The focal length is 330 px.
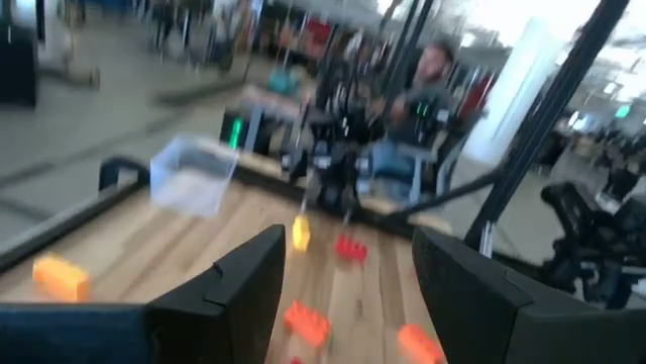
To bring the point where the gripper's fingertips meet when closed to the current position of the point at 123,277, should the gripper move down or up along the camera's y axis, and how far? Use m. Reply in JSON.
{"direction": "down", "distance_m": 0.109}

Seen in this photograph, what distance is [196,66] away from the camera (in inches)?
197.63

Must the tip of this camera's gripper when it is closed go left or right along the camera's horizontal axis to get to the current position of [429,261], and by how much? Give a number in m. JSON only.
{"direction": "right", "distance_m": 0.020}

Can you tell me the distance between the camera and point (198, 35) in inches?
190.36

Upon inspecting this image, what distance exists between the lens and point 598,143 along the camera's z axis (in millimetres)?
4118

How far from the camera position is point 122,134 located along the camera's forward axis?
2701 millimetres

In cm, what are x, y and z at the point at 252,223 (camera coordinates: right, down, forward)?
(-14.6, 7.8, 65.9)

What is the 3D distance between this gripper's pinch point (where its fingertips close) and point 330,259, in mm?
540

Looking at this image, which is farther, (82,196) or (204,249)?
(82,196)

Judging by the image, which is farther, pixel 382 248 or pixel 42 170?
pixel 42 170

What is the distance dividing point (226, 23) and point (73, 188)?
359.9cm

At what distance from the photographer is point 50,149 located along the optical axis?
220.6cm

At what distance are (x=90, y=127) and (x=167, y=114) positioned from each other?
0.85m

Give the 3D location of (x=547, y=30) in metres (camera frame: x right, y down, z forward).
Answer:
(2.442, -1.693, 3.553)

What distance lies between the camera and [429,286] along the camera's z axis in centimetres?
9.5

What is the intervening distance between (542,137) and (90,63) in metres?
4.92

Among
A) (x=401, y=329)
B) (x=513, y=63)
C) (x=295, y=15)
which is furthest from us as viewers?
(x=295, y=15)

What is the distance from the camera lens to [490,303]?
0.07m

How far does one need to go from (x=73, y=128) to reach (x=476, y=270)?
3.23m

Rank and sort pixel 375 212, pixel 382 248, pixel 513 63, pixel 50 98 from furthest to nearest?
1. pixel 513 63
2. pixel 50 98
3. pixel 375 212
4. pixel 382 248

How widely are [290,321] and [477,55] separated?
4.37 m

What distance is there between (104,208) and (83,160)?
2117 mm

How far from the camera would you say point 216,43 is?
15.697ft

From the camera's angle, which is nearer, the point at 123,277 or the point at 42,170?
the point at 123,277

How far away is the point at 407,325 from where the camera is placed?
52.4 cm

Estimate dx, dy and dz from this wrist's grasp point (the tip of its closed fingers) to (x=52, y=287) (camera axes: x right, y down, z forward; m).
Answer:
(-0.341, 0.106, 0.284)

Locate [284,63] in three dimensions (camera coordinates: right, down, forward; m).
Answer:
(-0.598, -1.761, 4.721)
